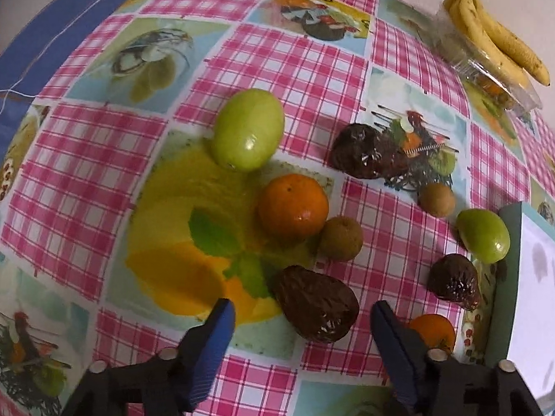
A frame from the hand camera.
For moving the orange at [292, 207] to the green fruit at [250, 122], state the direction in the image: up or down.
up
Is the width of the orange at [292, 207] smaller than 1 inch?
no
